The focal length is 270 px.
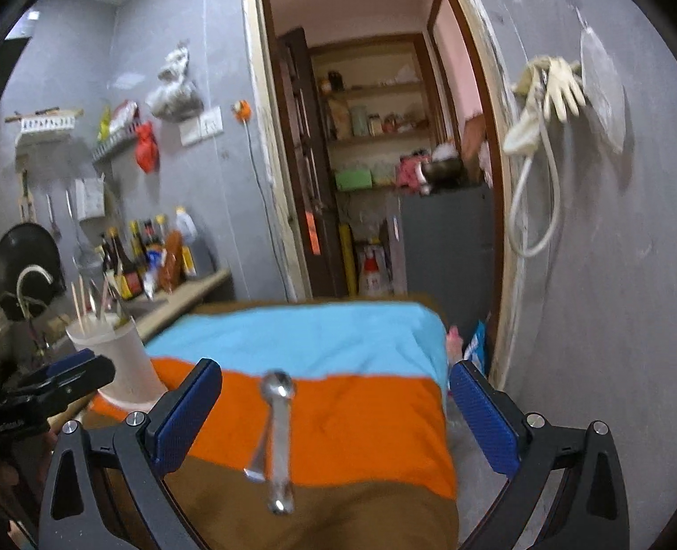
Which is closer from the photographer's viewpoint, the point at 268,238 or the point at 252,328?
the point at 252,328

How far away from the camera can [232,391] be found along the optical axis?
319 millimetres

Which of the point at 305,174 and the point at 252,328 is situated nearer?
the point at 252,328

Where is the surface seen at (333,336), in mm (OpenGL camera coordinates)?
(-7, -92, -398)

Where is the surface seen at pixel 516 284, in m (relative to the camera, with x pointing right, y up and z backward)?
(0.581, -0.026, -0.754)

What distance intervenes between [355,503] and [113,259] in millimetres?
1047

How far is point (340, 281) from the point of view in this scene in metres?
1.774

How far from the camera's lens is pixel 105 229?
801mm

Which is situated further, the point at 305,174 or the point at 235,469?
the point at 305,174

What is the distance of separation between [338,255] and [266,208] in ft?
3.158

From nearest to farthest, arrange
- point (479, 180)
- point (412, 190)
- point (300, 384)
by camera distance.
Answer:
point (300, 384)
point (479, 180)
point (412, 190)

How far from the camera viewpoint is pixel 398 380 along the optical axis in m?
0.308

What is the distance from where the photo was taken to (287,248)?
2.785ft

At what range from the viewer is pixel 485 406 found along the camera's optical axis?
0.074 m

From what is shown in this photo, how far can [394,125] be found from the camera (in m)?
1.794

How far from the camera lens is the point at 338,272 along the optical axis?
5.737 feet

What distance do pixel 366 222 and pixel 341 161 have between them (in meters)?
0.523

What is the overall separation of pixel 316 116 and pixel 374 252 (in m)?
0.961

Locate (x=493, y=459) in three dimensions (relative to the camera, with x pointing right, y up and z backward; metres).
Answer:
(0.051, -0.059, -0.063)

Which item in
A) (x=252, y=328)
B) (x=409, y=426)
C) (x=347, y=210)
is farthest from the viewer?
(x=347, y=210)

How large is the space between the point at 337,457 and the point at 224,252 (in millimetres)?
806

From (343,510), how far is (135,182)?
1199 millimetres

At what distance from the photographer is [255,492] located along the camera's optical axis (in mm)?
176
